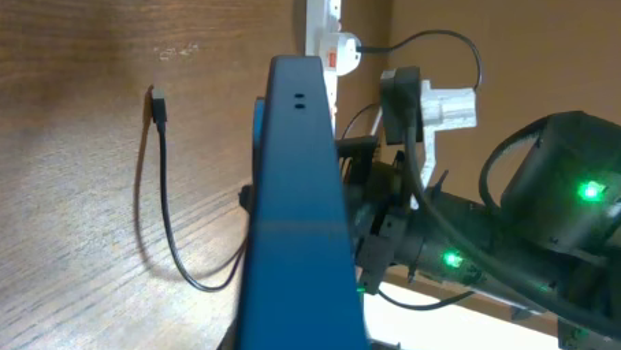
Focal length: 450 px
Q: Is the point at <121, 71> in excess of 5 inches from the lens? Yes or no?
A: Yes
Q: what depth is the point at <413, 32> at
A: Around 35.1 inches
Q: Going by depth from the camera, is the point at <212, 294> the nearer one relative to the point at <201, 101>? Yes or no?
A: No
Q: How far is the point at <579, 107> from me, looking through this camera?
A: Around 31.4 inches
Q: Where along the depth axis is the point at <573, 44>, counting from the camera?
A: Around 30.6 inches
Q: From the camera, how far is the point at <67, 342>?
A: Around 11.6 inches
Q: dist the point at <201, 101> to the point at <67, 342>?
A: Around 8.5 inches
